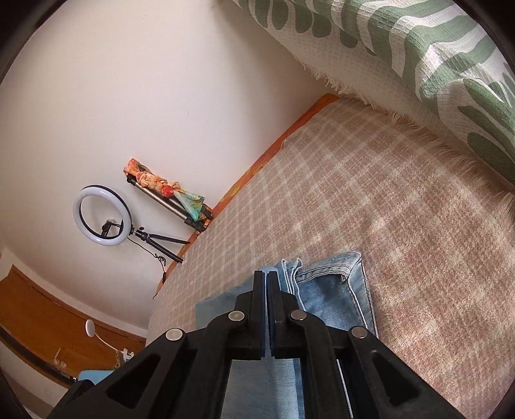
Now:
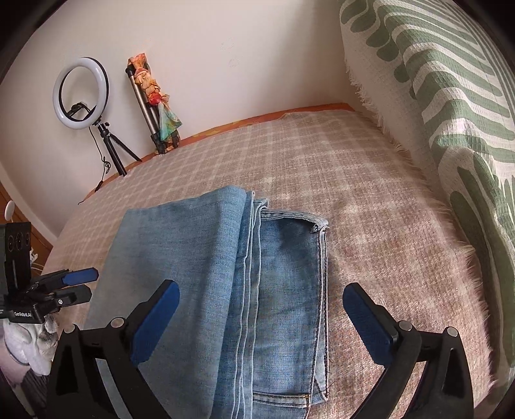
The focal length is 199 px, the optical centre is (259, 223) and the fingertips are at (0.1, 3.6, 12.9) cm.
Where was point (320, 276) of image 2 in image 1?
[362, 317]
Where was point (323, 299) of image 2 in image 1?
[374, 332]
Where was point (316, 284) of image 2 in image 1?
[361, 325]
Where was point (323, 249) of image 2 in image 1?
[357, 292]
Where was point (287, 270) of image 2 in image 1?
[335, 318]
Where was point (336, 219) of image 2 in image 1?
[367, 243]
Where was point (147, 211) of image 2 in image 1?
[212, 302]
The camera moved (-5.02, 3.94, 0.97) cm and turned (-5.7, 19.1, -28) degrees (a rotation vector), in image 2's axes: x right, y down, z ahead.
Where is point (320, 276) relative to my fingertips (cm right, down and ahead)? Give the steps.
In image 1: (362, 317)
Lens distortion: significant, but it mostly cancels in the depth
Without the rotation = (362, 317) rotated by (5.7, -19.1, 28) degrees = (244, 307)
Disparity in x = 244 - 320 = -76 px
Pixels from centre = 244 - 259 = -15 px
Depth = (focal length × move right - pixels from centre × move ahead) / disparity = (199 × (-5.02) - (-15) × 0.97) / (-76) = (-998.98 - (-14.55)) / (-76) = -984.43 / (-76) = 13.0 cm
Right of the camera ≈ 4.2 cm
Down from the camera ≈ 3.7 cm
Offset = (right, down, depth) - fingertips = (4.2, 3.7, 13.0) - (0.1, 3.6, 12.9) = (4.1, 0.1, 0.1) cm
Would the fingertips close on that exact spot? maybe
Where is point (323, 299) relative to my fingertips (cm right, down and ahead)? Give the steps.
In image 1: (374, 332)
Lens distortion: significant, but it mostly cancels in the depth
Without the rotation = (374, 332) rotated by (5.7, -19.1, 28) degrees = (247, 321)
Disparity in x = 247 - 323 = -76 px
Pixels from centre = 247 - 259 = -12 px
Depth = (focal length × move right - pixels from centre × move ahead) / disparity = (199 × (-5.02) - (-12) × 0.97) / (-76) = (-998.98 - (-11.64)) / (-76) = -987.34 / (-76) = 13.0 cm
Right of the camera ≈ 4.6 cm
Down from the camera ≈ 5.4 cm
Offset = (right, down, depth) - fingertips = (4.6, 5.4, 13.0) - (0.1, 3.6, 12.9) = (4.5, 1.8, 0.1) cm
Would the fingertips close on that exact spot? maybe
